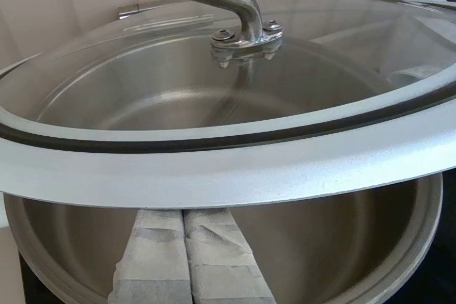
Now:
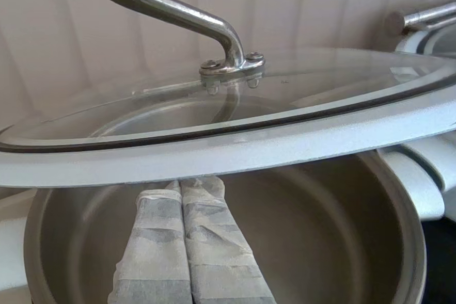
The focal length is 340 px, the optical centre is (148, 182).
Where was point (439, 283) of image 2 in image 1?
[442, 223]
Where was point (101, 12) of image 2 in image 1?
out of view
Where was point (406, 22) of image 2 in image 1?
out of view
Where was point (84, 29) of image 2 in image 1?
out of view
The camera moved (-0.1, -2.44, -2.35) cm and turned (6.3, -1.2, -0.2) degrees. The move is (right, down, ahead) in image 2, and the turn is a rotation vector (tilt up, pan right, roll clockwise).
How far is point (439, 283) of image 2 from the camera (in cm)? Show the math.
Match in image 1: (442, 223)
Lens distortion: small
With the camera's turn undone = (442, 223) rotated by (-6.3, 1.2, 0.2) degrees = (461, 264)
Parallax in x = 461 - 439 = 22 px
Pixels from centre = 461 - 148 = 313 px
Depth = (focal length · move right - pixels from centre · move ahead) / parallax = (340 · (-0.1) - 313 · (-2.35)) / 22 = (-34 - (-735.55)) / 22 = 701.55 / 22 = 31.9 cm
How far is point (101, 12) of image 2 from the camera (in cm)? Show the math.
Match in image 1: out of view, so can't triangulate
Depth ≈ 40.2 cm
